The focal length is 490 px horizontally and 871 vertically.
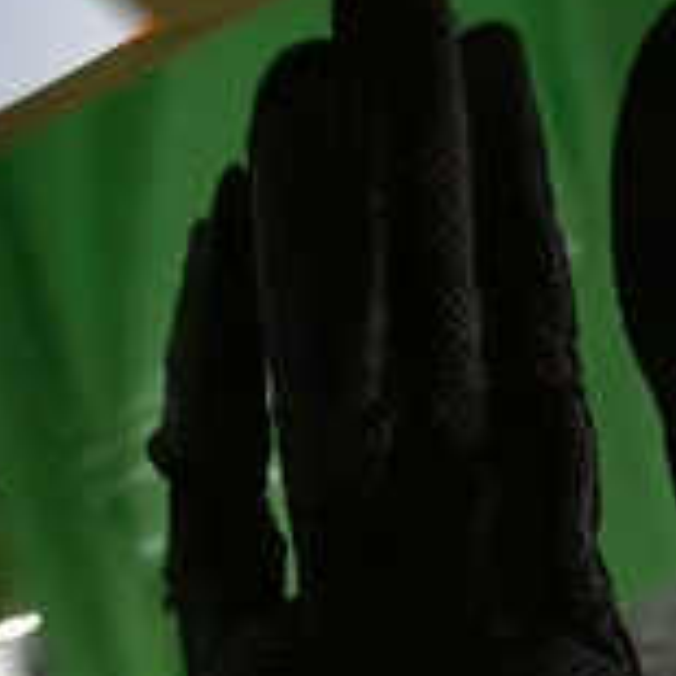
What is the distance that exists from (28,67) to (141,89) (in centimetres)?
102.8

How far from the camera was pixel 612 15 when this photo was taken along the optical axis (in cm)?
116.8

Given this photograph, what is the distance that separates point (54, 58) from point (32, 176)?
1.103 m

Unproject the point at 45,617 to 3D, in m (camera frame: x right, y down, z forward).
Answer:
(-0.722, 0.393, 1.317)

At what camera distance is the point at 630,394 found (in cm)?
129.4

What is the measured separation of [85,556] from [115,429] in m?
0.198

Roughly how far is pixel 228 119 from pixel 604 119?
3.120 ft

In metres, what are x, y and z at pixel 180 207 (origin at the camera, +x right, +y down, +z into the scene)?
(-0.380, -0.180, 1.272)

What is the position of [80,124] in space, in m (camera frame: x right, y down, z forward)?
(-0.595, -0.281, 1.238)

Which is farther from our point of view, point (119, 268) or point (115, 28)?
point (119, 268)

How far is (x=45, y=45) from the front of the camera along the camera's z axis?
0.278m

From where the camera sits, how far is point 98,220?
125.7cm

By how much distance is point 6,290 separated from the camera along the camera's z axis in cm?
125.6

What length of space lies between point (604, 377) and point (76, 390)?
1.370m

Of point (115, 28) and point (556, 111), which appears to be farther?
point (556, 111)

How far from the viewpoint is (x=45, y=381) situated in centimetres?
127.6

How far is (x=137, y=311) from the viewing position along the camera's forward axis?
127.8 centimetres

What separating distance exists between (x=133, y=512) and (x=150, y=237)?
1.290 feet

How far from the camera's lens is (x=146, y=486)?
1.311 m

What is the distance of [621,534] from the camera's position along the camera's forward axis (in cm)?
135.8

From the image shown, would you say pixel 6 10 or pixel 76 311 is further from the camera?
pixel 76 311
